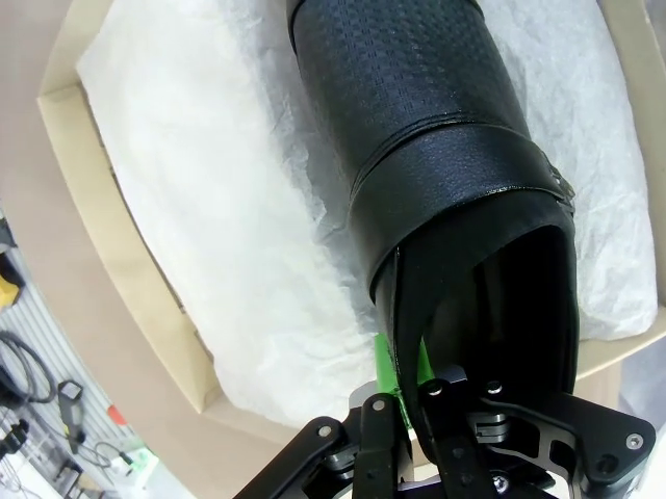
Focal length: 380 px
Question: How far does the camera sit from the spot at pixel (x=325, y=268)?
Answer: about 18.2cm

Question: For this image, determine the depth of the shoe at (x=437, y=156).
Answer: about 9.5cm

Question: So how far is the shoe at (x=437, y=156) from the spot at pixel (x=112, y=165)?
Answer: about 26.5cm

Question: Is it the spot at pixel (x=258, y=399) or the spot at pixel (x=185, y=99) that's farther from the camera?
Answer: the spot at pixel (x=258, y=399)

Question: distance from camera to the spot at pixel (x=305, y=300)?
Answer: about 20.0cm

